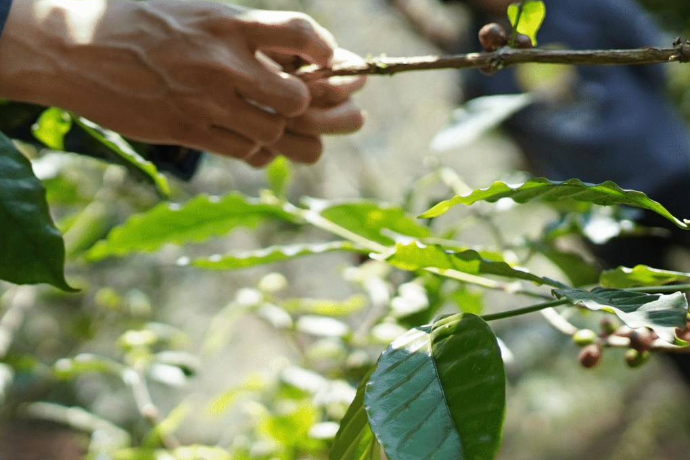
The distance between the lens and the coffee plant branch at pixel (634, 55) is 1.019 meters.
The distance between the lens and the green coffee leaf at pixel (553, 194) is 1.021 meters.
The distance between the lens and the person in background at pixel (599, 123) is 3.433 meters.
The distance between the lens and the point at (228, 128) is 1.257 meters.
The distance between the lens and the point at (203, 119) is 1.251 meters.
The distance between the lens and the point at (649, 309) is 0.985 meters.
